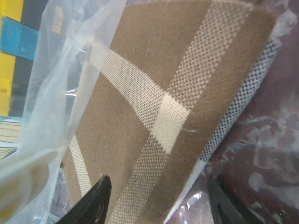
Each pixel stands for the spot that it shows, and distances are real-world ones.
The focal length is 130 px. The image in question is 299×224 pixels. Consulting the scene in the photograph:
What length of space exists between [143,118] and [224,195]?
0.238 ft

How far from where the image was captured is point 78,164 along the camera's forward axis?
0.194 metres

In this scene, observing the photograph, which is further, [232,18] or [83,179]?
[83,179]

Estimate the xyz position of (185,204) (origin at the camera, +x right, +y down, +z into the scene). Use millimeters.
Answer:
(32, 76, 111)

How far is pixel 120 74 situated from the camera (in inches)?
5.56

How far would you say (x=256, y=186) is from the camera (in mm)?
77

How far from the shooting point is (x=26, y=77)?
321 millimetres

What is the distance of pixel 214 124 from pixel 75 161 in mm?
212

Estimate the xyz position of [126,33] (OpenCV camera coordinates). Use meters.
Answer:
(-0.026, -0.084, 0.146)

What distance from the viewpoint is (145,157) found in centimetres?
10.1

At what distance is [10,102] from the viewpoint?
324 mm

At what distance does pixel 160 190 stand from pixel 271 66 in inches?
4.37

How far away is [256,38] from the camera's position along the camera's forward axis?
6.0cm

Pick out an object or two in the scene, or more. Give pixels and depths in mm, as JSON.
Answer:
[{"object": "blanket", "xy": [156, 92], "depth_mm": 98}]

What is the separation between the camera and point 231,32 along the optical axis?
66mm

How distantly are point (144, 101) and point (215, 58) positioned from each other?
6.0cm

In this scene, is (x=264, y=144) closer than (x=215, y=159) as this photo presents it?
Yes

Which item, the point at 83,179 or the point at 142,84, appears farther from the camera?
the point at 83,179
